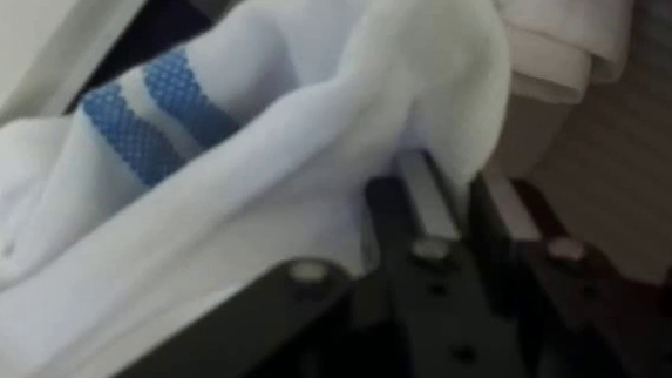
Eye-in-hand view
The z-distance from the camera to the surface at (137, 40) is 9.1 in.
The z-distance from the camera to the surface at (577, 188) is 18.1 in.
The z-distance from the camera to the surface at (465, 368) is 3.9 in.
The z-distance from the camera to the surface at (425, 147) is 6.2 in.
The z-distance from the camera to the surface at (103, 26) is 7.8 in.
